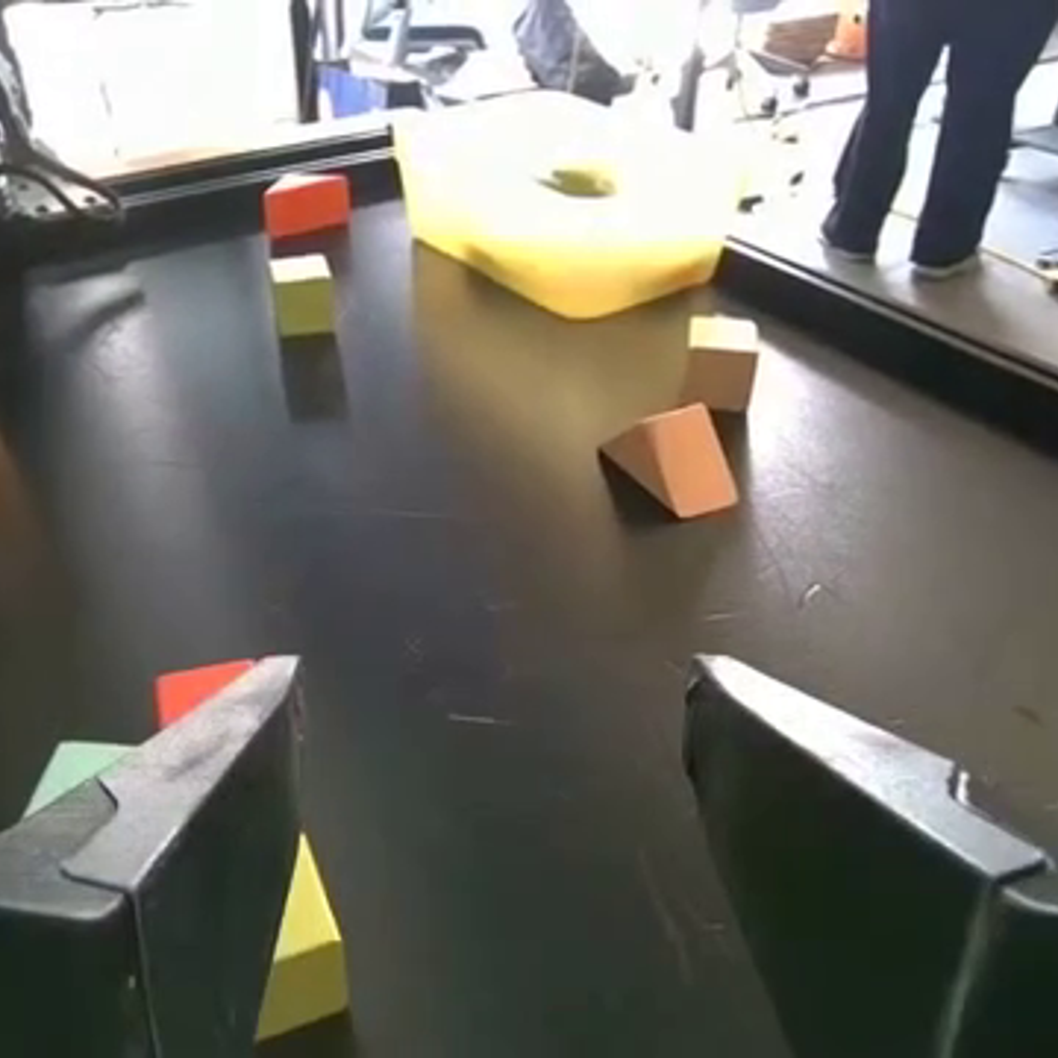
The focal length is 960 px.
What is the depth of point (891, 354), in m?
0.46
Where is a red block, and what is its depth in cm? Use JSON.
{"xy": [304, 201], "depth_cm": 60.5}
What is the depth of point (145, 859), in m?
0.06
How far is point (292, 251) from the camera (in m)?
0.60
